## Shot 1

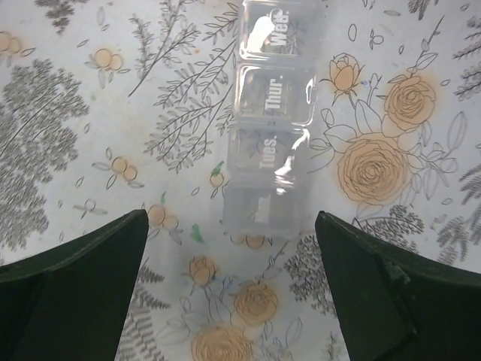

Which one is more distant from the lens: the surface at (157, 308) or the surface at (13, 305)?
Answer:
The surface at (157, 308)
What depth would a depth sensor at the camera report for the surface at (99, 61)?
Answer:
16.5 cm
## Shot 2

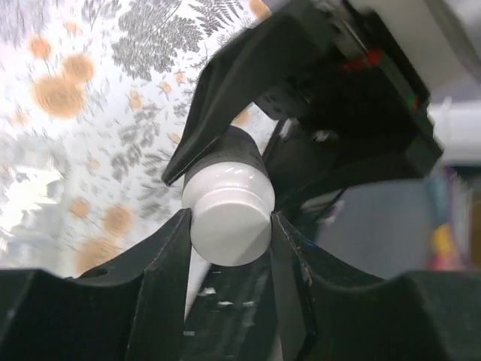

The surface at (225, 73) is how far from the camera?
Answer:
16.4 cm
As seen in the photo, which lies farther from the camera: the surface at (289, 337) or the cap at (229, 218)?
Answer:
The cap at (229, 218)
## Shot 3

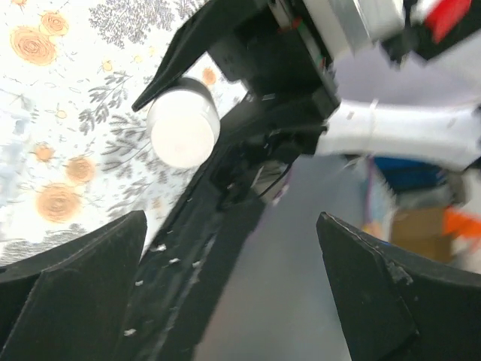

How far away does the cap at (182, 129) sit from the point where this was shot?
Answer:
17.8 cm
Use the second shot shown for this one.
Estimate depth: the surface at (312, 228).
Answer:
44.8 cm
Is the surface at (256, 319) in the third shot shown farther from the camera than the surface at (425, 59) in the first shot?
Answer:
Yes
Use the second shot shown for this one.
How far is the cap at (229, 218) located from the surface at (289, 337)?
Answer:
5.5 cm
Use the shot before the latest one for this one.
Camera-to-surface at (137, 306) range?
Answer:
6.5 cm
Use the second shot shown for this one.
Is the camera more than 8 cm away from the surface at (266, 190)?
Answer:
Yes
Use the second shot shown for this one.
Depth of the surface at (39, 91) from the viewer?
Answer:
29.3 cm
